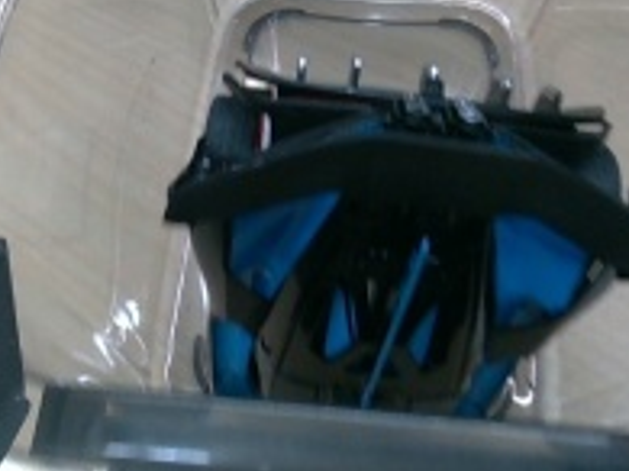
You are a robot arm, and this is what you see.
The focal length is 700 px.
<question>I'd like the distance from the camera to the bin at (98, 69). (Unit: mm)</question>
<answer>It's roughly 288 mm from the lens.</answer>
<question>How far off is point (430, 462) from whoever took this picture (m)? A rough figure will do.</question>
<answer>Close to 0.10 m.</answer>
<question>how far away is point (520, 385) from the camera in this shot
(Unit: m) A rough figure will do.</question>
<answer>Approximately 0.23 m.</answer>
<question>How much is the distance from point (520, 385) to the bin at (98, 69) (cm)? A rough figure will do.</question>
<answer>I'd say 20 cm.</answer>
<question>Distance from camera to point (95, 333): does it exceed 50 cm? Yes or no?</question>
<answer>No.</answer>
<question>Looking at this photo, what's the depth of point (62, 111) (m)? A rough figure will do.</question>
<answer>The camera is 0.28 m from point (62, 111).</answer>
